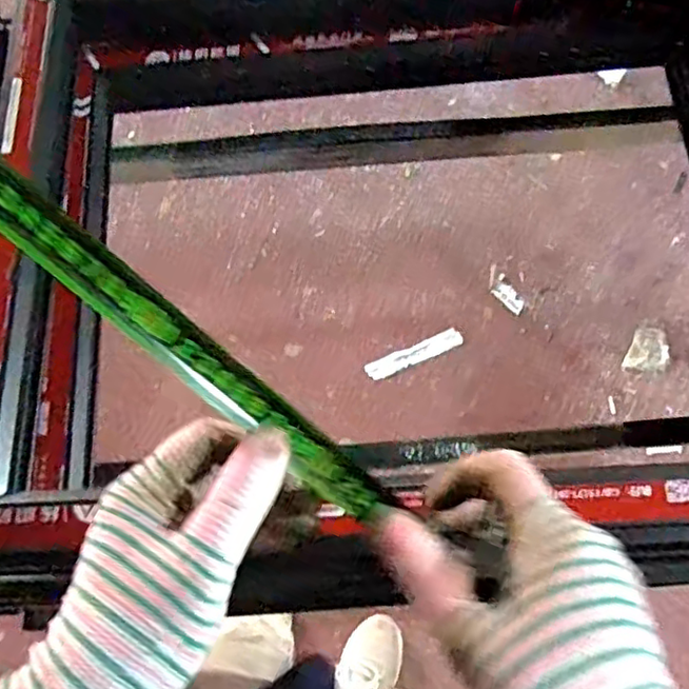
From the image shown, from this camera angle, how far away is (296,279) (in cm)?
166.6

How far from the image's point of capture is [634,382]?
5.030 ft

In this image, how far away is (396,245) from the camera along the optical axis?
5.522 ft

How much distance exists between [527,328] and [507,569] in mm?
1373

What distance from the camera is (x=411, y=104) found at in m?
1.833

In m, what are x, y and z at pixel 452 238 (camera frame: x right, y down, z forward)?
(0.267, -0.261, 1.680)

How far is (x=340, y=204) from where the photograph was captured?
1.724m

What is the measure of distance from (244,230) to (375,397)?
1.801 feet

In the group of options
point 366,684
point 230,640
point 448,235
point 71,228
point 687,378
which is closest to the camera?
point 71,228

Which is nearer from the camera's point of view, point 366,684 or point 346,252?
point 366,684

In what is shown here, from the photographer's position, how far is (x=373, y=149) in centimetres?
74.3

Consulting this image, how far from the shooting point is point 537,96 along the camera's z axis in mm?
1804

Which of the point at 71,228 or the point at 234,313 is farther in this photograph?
the point at 234,313

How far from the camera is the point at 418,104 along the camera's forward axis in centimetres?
183.8

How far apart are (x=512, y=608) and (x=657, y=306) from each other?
151.2cm

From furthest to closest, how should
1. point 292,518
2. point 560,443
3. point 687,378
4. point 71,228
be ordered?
1. point 687,378
2. point 560,443
3. point 292,518
4. point 71,228

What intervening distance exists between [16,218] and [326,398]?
130.3 centimetres

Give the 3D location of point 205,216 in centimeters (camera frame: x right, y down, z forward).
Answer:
(-35.2, -32.5, 172.8)

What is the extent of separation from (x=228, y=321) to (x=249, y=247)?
0.703 ft

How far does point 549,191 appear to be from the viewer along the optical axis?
1711 mm

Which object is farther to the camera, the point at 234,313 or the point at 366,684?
the point at 234,313

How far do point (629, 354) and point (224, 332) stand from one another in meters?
0.935

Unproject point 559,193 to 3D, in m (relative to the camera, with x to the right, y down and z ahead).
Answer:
(0.541, -0.380, 1.709)
